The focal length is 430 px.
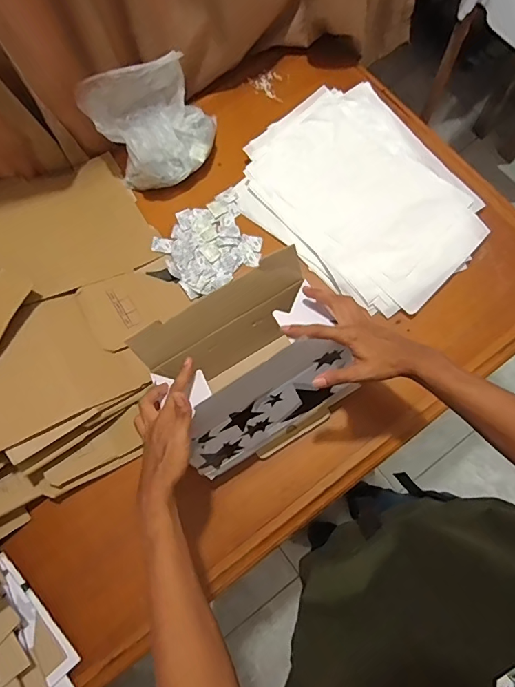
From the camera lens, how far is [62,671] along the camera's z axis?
652 mm

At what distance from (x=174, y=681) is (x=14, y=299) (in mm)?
584

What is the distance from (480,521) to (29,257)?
73.7 cm

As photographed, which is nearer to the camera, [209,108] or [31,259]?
[31,259]

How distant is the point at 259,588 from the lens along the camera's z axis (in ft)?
4.484

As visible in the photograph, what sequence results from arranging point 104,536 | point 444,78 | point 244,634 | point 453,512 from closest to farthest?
1. point 453,512
2. point 104,536
3. point 444,78
4. point 244,634

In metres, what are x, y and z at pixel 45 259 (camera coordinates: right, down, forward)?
(-0.359, -0.142, 0.735)

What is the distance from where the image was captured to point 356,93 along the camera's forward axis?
0.855 meters

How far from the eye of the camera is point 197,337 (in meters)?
0.638

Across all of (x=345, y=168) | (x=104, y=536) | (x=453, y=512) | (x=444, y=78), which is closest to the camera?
(x=453, y=512)

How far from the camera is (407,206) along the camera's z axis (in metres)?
0.781

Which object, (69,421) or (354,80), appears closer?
(69,421)

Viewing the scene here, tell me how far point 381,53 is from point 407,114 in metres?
0.348

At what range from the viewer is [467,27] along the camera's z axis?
100.4cm

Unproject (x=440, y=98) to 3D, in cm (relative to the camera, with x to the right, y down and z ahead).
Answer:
(52.2, -69.8, 123.5)

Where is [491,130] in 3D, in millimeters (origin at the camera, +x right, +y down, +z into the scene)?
(894, -812, 1654)

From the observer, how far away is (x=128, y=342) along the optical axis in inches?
23.70

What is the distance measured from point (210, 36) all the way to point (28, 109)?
0.367m

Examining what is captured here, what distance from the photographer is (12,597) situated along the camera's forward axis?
2.161 ft

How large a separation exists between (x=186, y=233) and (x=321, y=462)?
1.584ft

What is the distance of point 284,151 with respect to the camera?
81.7 cm

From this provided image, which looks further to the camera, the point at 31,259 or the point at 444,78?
the point at 444,78

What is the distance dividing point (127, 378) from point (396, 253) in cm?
50.9
